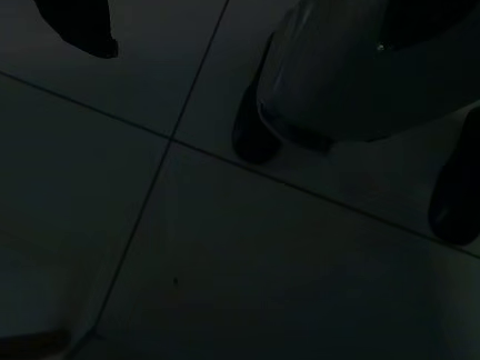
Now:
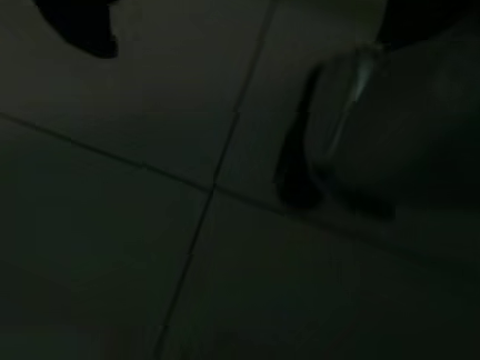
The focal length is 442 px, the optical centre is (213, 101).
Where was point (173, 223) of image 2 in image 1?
[131, 171]
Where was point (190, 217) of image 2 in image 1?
[147, 166]
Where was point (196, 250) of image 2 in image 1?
[151, 197]
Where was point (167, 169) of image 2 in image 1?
[127, 119]
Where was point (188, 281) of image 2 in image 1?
[142, 227]
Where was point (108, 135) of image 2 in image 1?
[69, 82]
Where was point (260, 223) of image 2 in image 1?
[215, 175]
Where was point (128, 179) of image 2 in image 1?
[88, 127]
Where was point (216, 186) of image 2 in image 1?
[174, 137]
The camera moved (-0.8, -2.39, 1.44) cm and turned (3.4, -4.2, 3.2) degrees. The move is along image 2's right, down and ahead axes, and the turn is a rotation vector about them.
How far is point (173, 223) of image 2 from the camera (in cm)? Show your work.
Same point in image 1: (131, 171)
Lens distortion: small
Without the rotation = (131, 171) rotated by (-3.4, 4.2, -3.2) degrees = (168, 201)
Disparity in y = 201 - 223 = -22 px
Pixels from centre = 201 - 101 = 100 px
Depth = (focal length × move down - pixels from centre × move ahead) / disparity = (442 × (-2.39) - 100 × 1.44) / (-22) = (-1056.38 - 144) / (-22) = -1200.38 / (-22) = 54.6 cm
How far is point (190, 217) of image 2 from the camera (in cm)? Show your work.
Same point in image 1: (147, 166)
Lens distortion: small
Without the rotation = (147, 166) rotated by (-3.4, 4.2, -3.2) degrees = (184, 195)
Disparity in y = 195 - 217 = -22 px
Pixels from centre = 195 - 101 = 94 px
Depth = (focal length × move down - pixels from centre × move ahead) / disparity = (442 × (-2.39) - 94 × 1.44) / (-22) = (-1056.38 - 135.36) / (-22) = -1191.74 / (-22) = 54.2 cm
